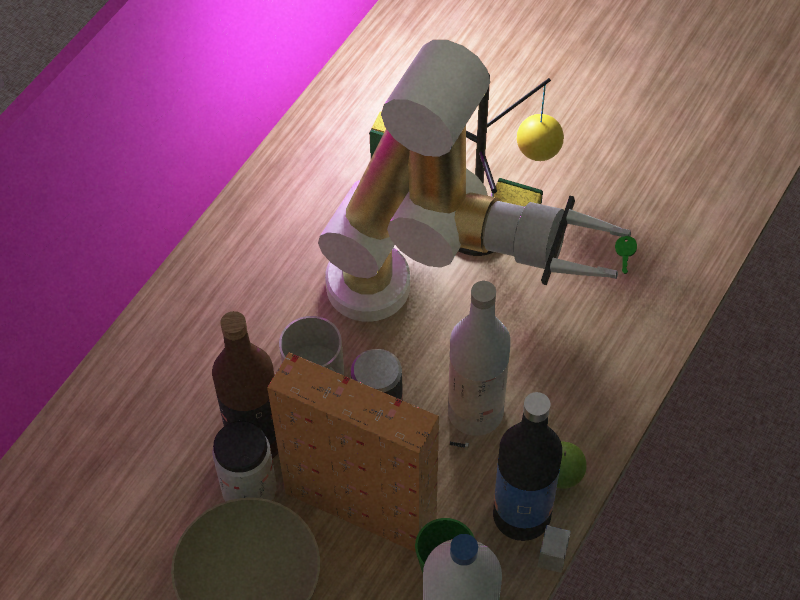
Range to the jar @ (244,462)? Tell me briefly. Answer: The jar @ (244,462) sits about 6.2 feet away.
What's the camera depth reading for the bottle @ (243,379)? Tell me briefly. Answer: Depth: 6.1 feet.
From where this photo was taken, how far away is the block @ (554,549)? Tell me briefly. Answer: Looks like 6.3 feet.
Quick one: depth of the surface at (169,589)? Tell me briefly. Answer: 6.4 feet.
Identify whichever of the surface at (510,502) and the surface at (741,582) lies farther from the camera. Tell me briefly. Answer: The surface at (741,582) is deeper.
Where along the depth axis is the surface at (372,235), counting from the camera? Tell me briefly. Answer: It's 6.6 feet away.
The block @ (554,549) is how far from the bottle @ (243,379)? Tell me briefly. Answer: Best guess: 1.5 feet.
